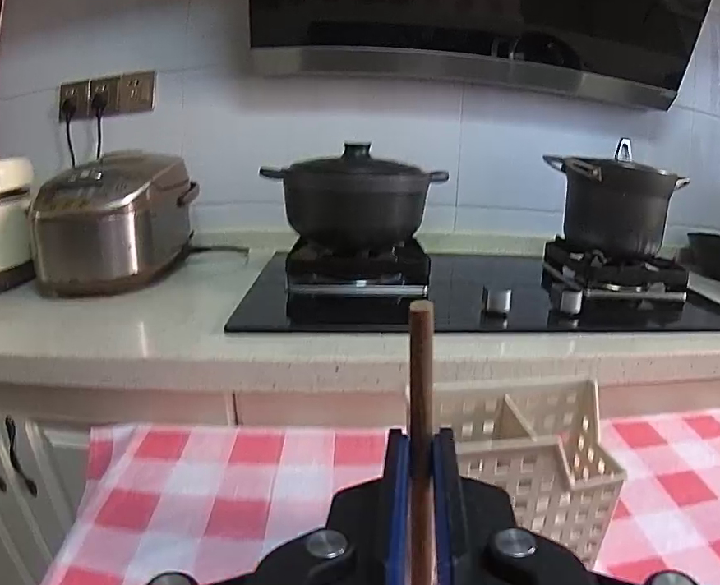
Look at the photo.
> What is the true 3D distance from the point at (335,127) to the point at (24,320)?
71.6 centimetres.
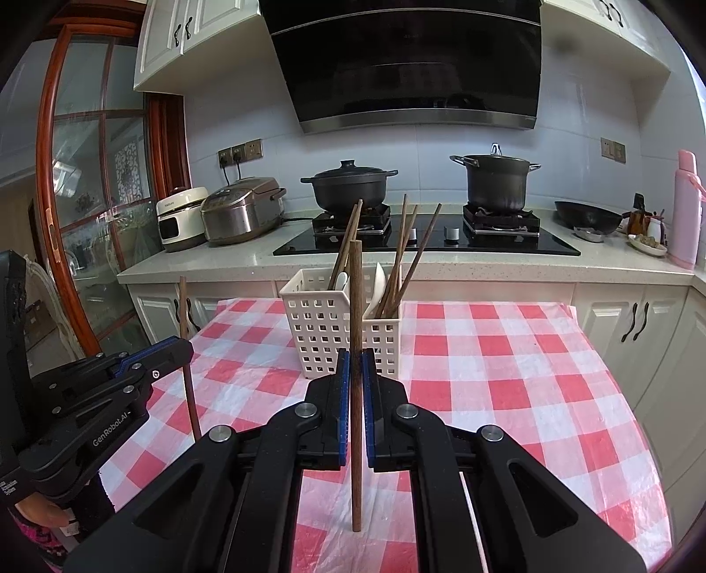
> What is the true 3D distance from the point at (457,435) to the point at (261,120)?
132.7 centimetres.
